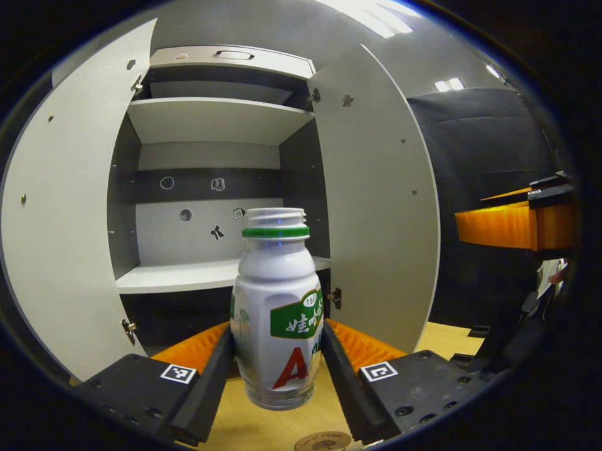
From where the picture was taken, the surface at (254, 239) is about 10 centimeters away.
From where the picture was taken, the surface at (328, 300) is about 49 centimeters away.
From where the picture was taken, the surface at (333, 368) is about 8 centimeters away.
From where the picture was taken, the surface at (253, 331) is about 9 centimeters away.
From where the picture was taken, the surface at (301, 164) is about 59 centimeters away.
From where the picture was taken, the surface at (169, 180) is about 52 centimeters away.
